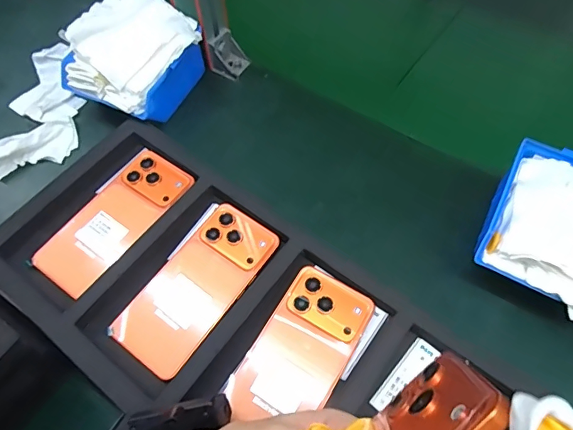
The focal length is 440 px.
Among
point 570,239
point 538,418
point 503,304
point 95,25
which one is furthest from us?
point 95,25

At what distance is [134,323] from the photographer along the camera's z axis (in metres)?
0.395

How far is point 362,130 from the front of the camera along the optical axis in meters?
0.506

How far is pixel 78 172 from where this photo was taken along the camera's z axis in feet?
1.530

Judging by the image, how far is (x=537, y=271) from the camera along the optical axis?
37.6 cm

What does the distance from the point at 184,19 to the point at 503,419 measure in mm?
493

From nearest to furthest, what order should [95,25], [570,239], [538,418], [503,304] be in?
[538,418] → [570,239] → [503,304] → [95,25]

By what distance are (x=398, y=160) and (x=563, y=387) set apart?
0.852ft

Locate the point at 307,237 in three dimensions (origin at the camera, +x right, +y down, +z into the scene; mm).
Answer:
(21, 22, 437)

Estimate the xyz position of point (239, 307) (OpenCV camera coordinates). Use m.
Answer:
(-0.042, 0.083, 0.395)

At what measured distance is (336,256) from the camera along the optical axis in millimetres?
425

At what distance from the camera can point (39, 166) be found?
1.670 ft

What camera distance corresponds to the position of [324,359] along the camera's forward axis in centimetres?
37.6

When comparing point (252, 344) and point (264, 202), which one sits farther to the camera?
point (264, 202)

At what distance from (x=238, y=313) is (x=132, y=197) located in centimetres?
17.2

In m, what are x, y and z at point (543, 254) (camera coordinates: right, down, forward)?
(0.215, 0.033, 0.371)

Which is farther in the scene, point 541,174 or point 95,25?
point 95,25

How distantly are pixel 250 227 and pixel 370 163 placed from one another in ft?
0.511

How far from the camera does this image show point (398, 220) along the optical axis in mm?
462

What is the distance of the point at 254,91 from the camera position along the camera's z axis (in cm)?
55.0

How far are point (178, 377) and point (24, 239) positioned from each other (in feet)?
0.707

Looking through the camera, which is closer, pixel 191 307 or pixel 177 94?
pixel 191 307

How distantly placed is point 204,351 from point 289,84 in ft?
1.122
